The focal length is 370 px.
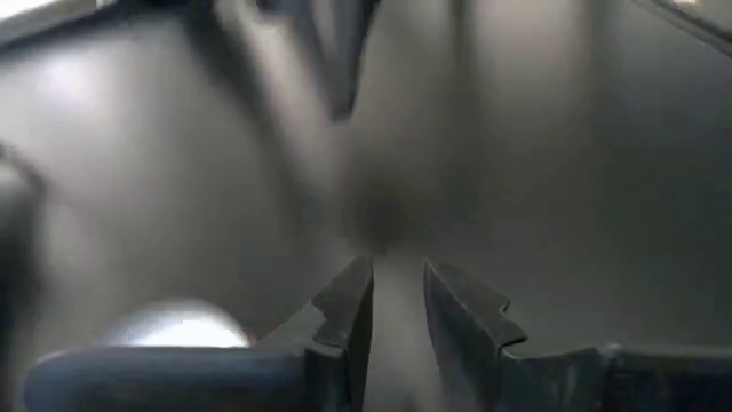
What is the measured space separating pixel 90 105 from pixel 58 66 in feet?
0.27

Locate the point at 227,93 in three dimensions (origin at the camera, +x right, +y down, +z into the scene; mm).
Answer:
(-105, -87, 275)

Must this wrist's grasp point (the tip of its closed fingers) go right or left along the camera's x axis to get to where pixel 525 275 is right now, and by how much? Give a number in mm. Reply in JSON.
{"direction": "right", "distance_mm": 63}

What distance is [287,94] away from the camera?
0.27 meters

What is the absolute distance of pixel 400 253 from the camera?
18.7cm

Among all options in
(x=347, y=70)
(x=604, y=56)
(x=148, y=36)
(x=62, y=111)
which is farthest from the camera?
(x=148, y=36)

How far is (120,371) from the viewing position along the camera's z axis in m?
0.03

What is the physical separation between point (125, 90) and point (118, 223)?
0.14 meters

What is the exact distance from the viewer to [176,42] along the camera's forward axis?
32.3 cm

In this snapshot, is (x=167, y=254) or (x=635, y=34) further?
(x=635, y=34)

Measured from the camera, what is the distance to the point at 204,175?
0.764 ft

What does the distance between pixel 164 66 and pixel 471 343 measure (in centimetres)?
33.5

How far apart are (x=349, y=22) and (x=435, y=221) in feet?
0.34

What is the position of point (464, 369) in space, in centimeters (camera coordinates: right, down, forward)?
(1.9, 3.1, 7.3)

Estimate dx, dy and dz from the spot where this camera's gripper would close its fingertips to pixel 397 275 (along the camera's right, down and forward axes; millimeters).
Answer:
(4, 13, 71)

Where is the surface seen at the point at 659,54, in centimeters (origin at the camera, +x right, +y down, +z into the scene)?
(19.0, -10.1, 23.9)

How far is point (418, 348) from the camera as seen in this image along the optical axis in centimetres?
16.1

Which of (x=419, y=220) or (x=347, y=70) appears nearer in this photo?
(x=347, y=70)

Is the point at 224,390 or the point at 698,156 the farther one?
the point at 698,156

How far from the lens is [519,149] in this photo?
21.2 cm

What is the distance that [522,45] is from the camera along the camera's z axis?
0.26 metres

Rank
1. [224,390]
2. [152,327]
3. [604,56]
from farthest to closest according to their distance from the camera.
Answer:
[604,56] → [152,327] → [224,390]

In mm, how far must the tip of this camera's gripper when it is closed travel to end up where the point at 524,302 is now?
86

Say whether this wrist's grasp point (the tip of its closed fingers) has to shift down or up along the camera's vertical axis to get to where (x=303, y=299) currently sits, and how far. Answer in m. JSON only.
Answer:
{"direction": "down", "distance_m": 0.025}

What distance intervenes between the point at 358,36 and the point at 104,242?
18.9 centimetres

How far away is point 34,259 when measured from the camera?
0.21 m

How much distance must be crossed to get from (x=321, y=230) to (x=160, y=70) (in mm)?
219
